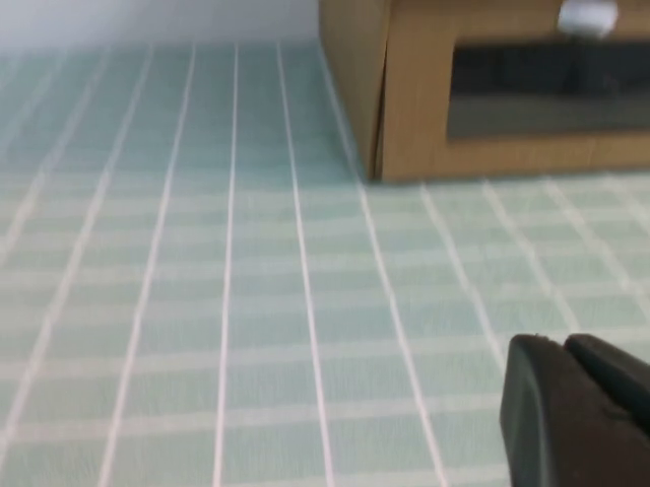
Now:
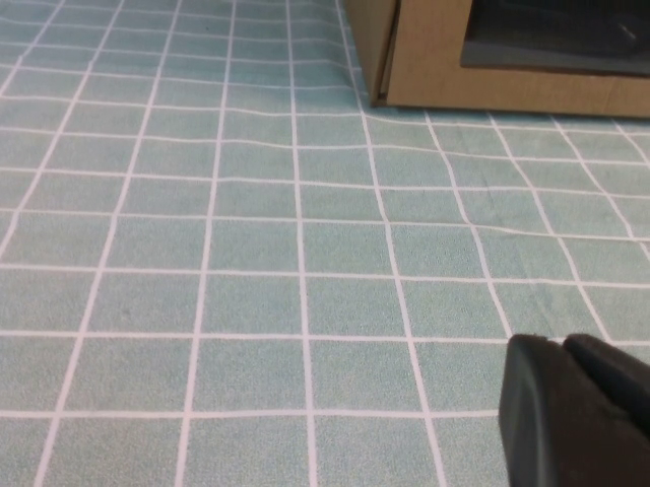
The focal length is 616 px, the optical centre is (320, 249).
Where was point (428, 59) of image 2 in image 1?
[416, 137]
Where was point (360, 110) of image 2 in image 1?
[358, 186]
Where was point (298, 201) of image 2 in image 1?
[305, 283]
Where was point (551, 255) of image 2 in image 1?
[550, 315]
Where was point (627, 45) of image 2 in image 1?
[603, 105]
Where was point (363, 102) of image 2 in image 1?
[361, 179]
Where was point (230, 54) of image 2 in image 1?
[234, 146]
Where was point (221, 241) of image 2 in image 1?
[237, 329]
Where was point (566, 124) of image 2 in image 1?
[555, 183]
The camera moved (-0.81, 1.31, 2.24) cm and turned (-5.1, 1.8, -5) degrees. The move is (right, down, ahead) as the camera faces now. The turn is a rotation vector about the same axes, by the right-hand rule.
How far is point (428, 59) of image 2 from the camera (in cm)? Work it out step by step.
In image 1: (416, 137)
Lens distortion: small
With the camera's turn undone = (416, 137) rotated by (5.1, -1.8, 5) degrees = (410, 88)
Shift in y = 88 - 59 = 29 px
Pixels from centre = 88 - 249 = -161 px
Depth = (focal length × move down - pixels from centre × move ahead) / shift = (616 × 1.31 - (-161) × 2.24) / 29 = (806.96 - (-360.64)) / 29 = 1167.6 / 29 = 40.3 cm
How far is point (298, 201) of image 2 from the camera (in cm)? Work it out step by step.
In image 1: (305, 283)
Lens distortion: small
With the camera's turn undone = (305, 283) rotated by (5.1, -1.8, 5) degrees = (285, 226)
Shift in y = 226 - 201 = 25 px
Pixels from centre = 226 - 249 = -23 px
Depth = (focal length × move down - pixels from centre × move ahead) / shift = (616 × 1.31 - (-23) × 2.24) / 25 = (806.96 - (-51.52)) / 25 = 858.48 / 25 = 34.3 cm
